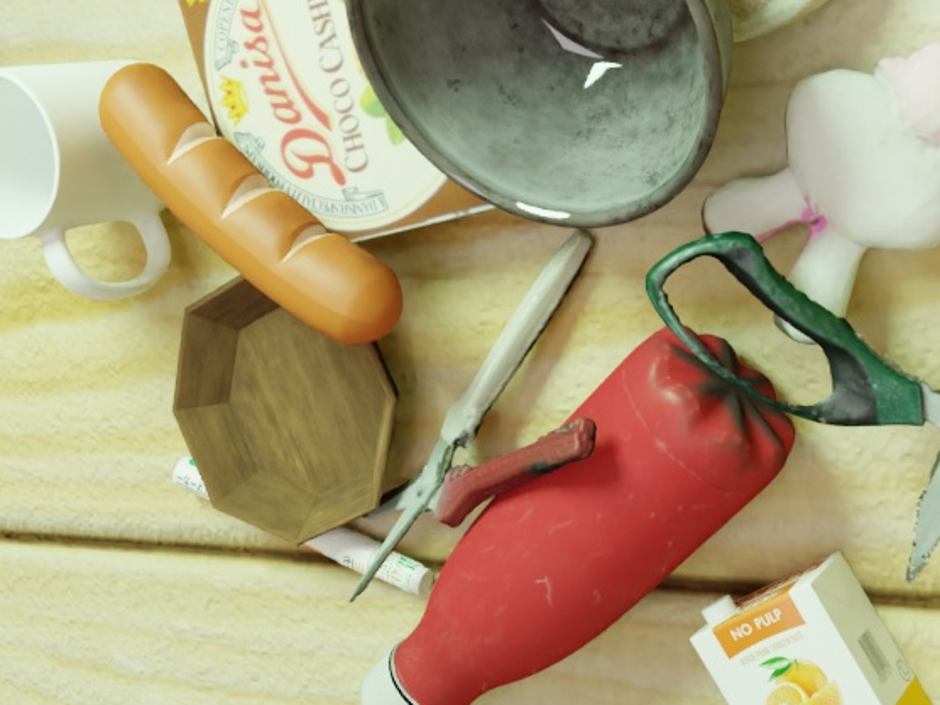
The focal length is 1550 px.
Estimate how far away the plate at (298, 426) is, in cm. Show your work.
Opposite edges: (247, 282), (247, 523)
True size across the line of sight ≈ 11.2 cm
Size in the image = 523 − 282 = 241 px
Distance = focal length × true size ÷ size in the image = 1550 × 11.2 ÷ 241 = 72.0 cm
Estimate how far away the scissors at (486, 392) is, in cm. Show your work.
Opposite edges: (585, 230), (353, 596)
True size across the line of sight ≈ 18.2 cm
Size in the image = √((585 − 353)² + (596 − 230)²) = 433 px
Distance = focal length × true size ÷ size in the image = 1550 × 18.2 ÷ 433 = 65.2 cm
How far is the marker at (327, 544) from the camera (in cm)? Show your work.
Opposite edges: (172, 472), (432, 584)
True size across the line of sight ≈ 13.6 cm
Size in the image = √((432 − 172)² + (584 − 472)²) = 283 px
Distance = focal length × true size ÷ size in the image = 1550 × 13.6 ÷ 283 = 74.5 cm
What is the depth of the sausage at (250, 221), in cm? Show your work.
Opposite edges: (103, 87), (386, 335)
True size across the line of sight ≈ 15.8 cm
Size in the image = √((386 − 103)² + (335 − 87)²) = 376 px
Distance = focal length × true size ÷ size in the image = 1550 × 15.8 ÷ 376 = 65.1 cm
